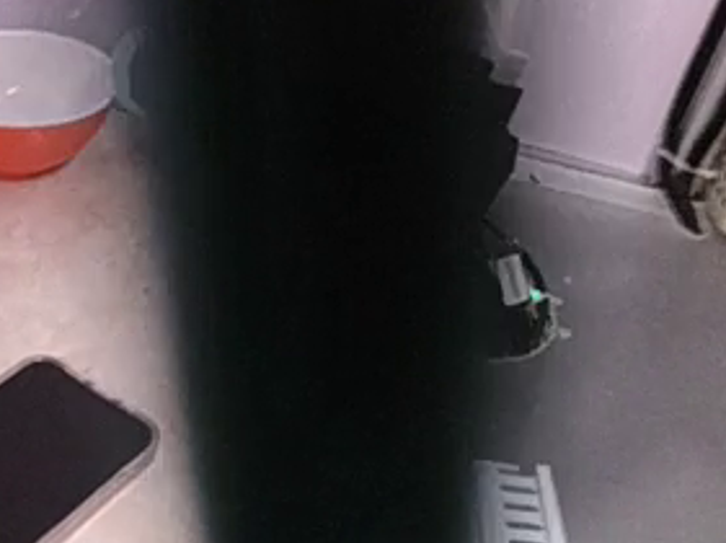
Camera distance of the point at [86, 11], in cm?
63.3 cm.
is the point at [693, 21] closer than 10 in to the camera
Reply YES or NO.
NO.
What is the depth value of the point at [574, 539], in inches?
15.9 in.
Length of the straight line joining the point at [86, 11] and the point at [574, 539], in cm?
49.2 cm.
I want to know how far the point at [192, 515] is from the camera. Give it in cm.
36.3 cm.
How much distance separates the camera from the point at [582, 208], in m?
0.656 m.
